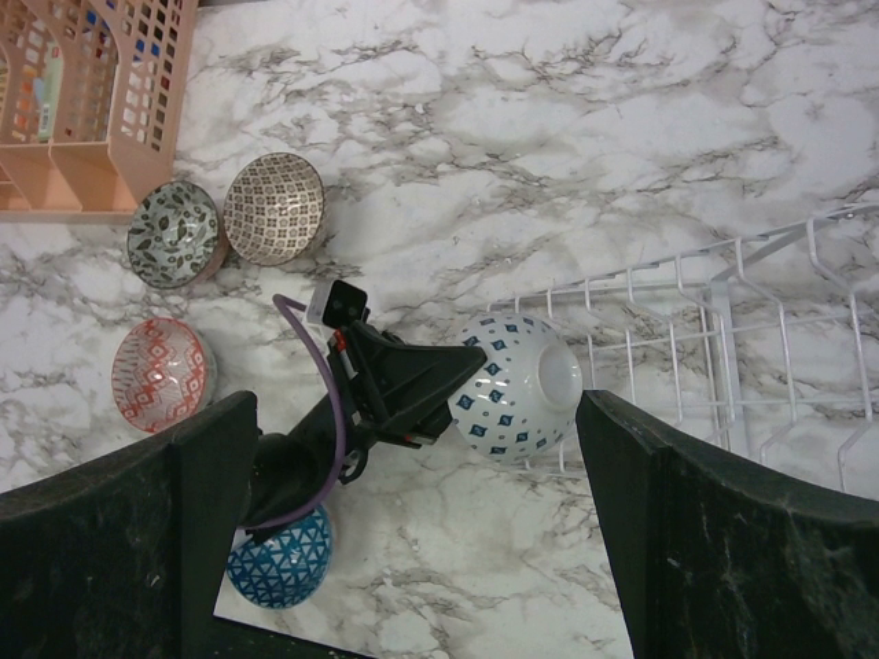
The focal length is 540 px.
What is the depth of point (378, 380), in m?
0.40
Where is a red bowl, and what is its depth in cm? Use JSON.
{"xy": [161, 374], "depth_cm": 59.6}
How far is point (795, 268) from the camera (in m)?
0.46
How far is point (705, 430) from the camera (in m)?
0.47
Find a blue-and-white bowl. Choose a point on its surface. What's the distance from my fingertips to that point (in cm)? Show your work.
Where the fingertips would meet: pixel (417, 398), depth ≈ 14.9 cm
Blue-and-white bowl: pixel (518, 386), depth ≈ 37.1 cm
Forward = object depth - fingertip depth = 37.1 - 14.9 = 22.2 cm
Right of the fingertips ≈ 5.9 cm
Down from the fingertips ≈ 1.9 cm
Straight-line distance = √(forward² + right² + down²) = √(22.2² + 5.9² + 1.9²) = 23.0 cm
